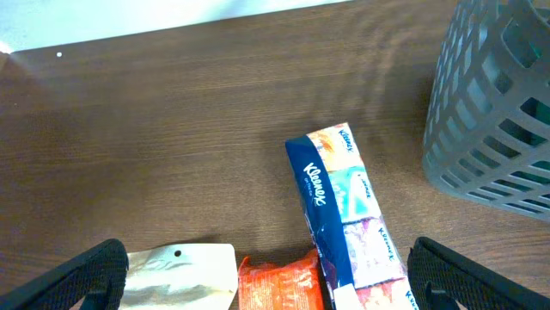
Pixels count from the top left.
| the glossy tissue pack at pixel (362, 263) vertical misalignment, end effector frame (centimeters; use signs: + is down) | 11.9 |
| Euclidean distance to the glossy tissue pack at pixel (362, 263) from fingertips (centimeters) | 17.7 |
